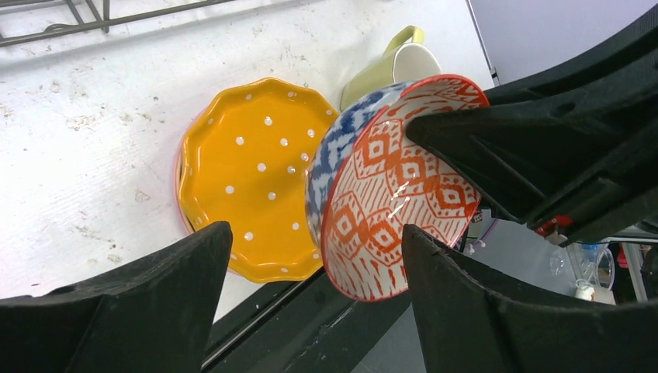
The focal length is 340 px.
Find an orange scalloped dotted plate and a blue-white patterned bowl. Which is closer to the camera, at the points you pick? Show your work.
Orange scalloped dotted plate: pixel (252, 139), depth: about 32.2 cm
Blue-white patterned bowl: pixel (334, 151), depth: about 13.2 cm
Compare the depths: 13.2 < 32.2
Closer to the camera: blue-white patterned bowl
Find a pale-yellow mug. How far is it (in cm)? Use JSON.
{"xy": [407, 64], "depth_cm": 37.6}
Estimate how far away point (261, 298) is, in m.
0.374
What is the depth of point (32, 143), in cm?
27.0
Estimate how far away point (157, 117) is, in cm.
32.2
